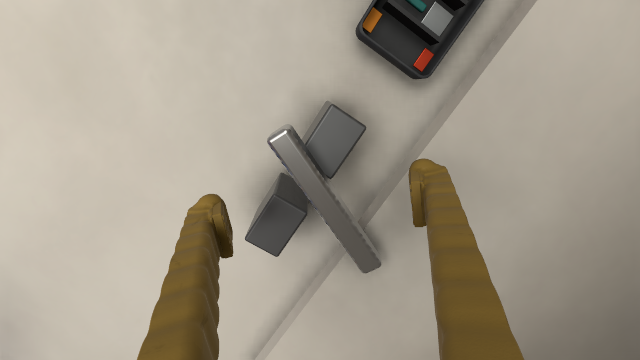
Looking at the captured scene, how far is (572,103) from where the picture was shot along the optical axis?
276mm

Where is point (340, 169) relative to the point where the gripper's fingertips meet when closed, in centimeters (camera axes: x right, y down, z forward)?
(2.6, -2.9, 12.7)

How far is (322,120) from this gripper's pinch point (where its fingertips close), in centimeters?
7.6

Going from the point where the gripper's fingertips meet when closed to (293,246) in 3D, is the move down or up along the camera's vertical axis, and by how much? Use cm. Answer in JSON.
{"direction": "down", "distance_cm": 7.2}

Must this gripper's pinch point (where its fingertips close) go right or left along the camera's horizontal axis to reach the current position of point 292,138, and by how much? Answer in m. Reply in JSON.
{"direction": "left", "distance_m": 0.022}

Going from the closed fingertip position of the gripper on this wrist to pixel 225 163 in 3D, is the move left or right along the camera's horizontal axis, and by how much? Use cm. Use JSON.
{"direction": "left", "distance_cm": 11.2}

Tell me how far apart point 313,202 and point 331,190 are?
20mm

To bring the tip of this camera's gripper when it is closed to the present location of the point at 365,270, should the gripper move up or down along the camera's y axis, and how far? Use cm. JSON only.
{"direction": "down", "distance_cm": 7.5}

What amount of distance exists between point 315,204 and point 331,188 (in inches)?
0.82

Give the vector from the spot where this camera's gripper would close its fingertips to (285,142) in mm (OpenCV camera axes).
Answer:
(-28, -47, 12)

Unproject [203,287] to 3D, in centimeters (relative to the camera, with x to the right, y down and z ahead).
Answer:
(-4.8, 4.5, 12.2)

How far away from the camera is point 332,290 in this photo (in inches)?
12.93

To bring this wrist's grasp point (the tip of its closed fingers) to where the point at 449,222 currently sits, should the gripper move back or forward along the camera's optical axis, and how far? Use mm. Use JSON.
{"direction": "back", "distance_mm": 99}

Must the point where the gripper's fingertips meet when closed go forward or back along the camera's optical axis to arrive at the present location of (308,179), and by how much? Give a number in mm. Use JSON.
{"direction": "forward", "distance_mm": 25}

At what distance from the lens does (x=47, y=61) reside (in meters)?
0.314

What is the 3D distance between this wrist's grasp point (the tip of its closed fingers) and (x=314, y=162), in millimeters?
41

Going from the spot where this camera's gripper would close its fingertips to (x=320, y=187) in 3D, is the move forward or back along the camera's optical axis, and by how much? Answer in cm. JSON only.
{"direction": "forward", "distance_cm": 2.8}

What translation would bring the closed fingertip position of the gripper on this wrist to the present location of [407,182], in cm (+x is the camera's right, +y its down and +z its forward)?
(8.8, -1.4, 6.0)

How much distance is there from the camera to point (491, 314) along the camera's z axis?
0.080 metres

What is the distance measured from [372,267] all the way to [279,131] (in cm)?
16.3
